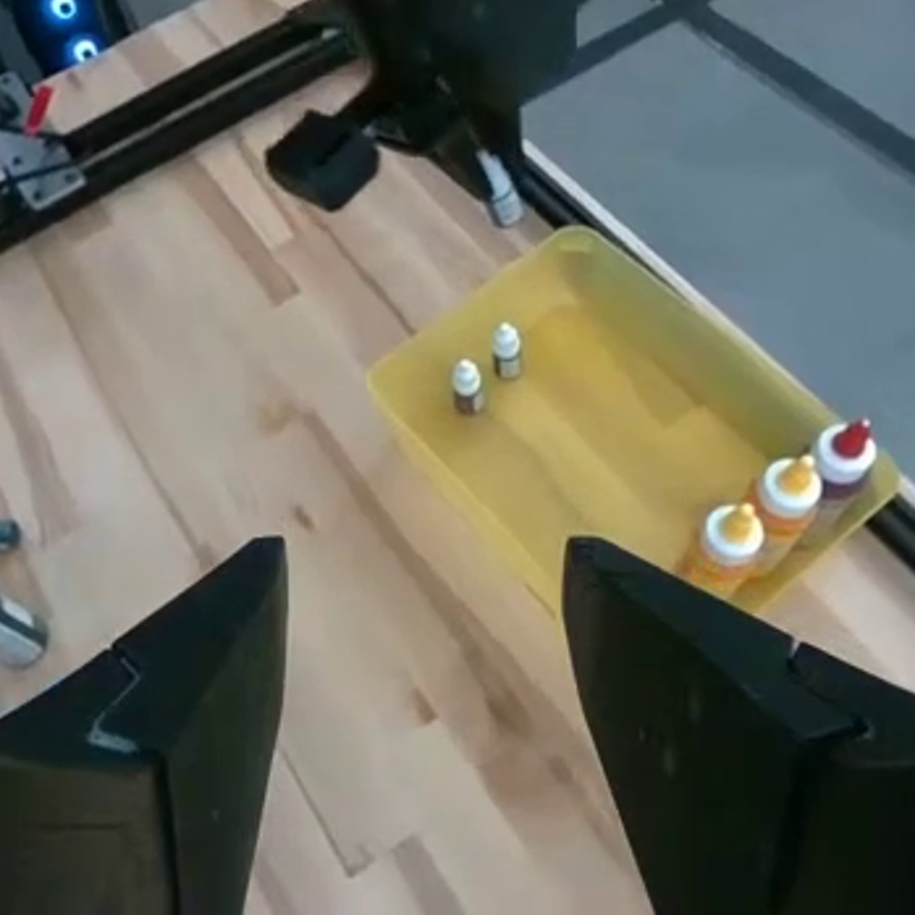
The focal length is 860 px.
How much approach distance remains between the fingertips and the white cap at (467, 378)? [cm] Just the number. 43.3
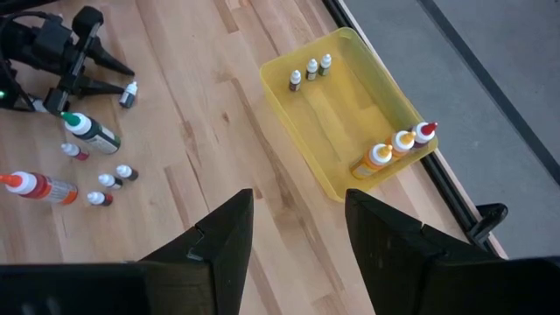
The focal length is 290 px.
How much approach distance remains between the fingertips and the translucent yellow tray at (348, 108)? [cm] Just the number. 41.6
